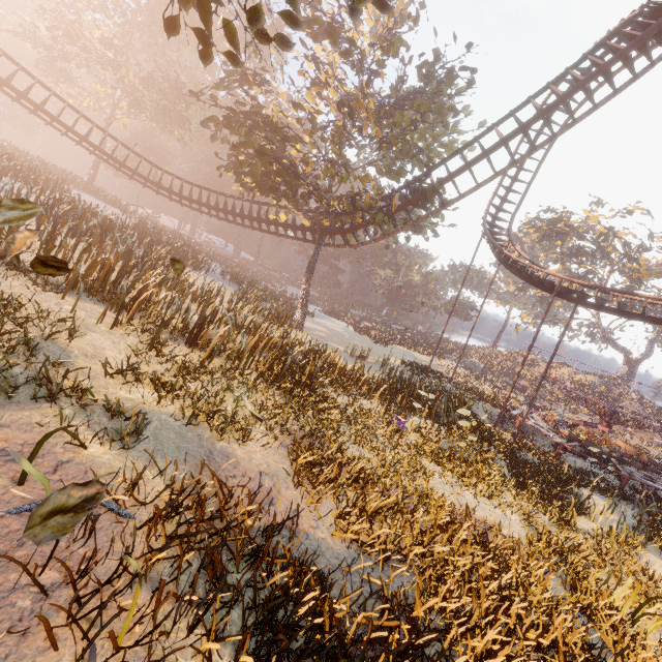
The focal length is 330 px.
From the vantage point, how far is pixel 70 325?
6.13 m

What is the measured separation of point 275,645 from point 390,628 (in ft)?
4.27

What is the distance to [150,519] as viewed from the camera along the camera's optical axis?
314 centimetres

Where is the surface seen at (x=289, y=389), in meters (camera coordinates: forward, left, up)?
(9.12, 1.15, -1.61)

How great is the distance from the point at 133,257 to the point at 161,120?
36.3 metres

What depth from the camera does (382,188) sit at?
55.3ft

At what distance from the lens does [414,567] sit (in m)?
4.24

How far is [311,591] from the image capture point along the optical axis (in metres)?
3.25

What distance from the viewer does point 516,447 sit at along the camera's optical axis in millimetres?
19688

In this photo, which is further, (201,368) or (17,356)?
(201,368)

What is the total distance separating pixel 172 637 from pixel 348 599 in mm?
1672

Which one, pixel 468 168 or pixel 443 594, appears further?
pixel 468 168

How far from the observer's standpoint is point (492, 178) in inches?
663

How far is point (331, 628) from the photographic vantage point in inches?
118

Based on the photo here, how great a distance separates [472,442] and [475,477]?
3729 mm

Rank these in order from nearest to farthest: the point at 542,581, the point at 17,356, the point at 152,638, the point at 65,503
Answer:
the point at 65,503
the point at 152,638
the point at 17,356
the point at 542,581

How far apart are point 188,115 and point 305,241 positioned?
28733 millimetres

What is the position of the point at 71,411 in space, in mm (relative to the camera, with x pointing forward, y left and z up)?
(4262, 3336, -1032)

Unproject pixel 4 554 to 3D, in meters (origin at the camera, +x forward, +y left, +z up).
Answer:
(2.21, 2.18, -1.50)

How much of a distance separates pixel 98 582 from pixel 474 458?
12182mm

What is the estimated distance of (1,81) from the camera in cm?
1953

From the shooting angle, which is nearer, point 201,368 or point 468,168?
point 201,368

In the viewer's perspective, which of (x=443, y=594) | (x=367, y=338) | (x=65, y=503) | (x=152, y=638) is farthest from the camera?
(x=367, y=338)
